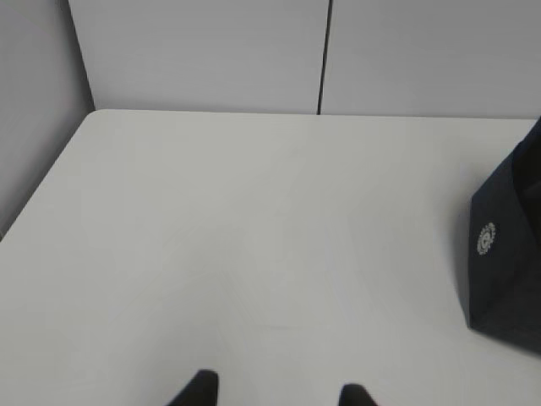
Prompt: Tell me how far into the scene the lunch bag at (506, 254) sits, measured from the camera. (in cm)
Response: 37.4 centimeters.

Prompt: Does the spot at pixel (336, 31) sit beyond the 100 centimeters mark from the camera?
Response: No.

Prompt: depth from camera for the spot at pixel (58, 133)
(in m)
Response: 0.674 meters.

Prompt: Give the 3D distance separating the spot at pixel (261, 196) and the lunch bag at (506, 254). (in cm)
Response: 29.3 centimeters.

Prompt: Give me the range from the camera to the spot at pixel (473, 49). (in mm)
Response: 675 millimeters.

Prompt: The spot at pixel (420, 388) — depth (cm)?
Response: 36.3 centimeters.

